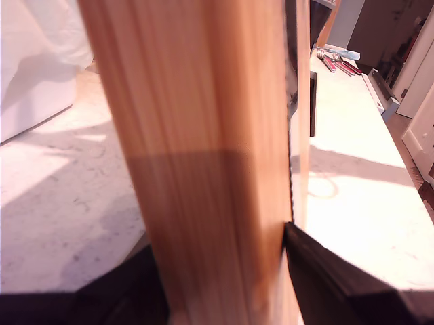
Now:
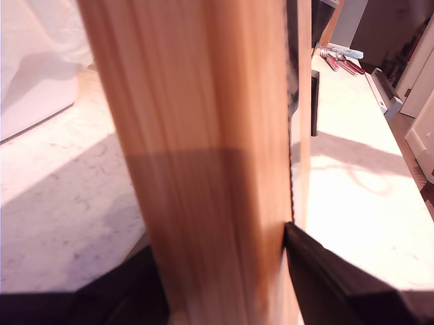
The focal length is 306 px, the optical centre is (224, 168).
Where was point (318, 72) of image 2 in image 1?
[315, 73]
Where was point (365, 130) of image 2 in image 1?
[362, 130]
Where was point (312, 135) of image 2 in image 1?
[311, 135]
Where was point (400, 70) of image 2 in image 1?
[396, 70]
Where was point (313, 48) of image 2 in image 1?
[311, 49]
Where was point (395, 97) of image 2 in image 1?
[391, 98]
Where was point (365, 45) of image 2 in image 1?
[362, 46]
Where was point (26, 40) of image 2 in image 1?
[25, 42]
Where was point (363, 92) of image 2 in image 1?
[360, 93]
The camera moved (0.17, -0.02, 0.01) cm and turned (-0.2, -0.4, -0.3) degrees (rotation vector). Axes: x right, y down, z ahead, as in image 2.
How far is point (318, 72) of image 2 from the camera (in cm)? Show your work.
Same point in image 1: (315, 73)
Lens distortion: small
Without the rotation = (315, 73) rotated by (0.2, 0.4, 0.3) degrees = (318, 72)
Shift in x = 318 - 318 = 0 px, too small to triangulate
Depth by eye ~ 79.2 cm
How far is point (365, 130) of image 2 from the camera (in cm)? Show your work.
Same point in image 1: (362, 130)
Lens distortion: small
Without the rotation = (362, 130) rotated by (0.2, 0.4, 0.3) degrees = (365, 130)
Shift in x = 365 - 365 = 0 px, too small to triangulate
Depth by eye ~ 51.8 cm
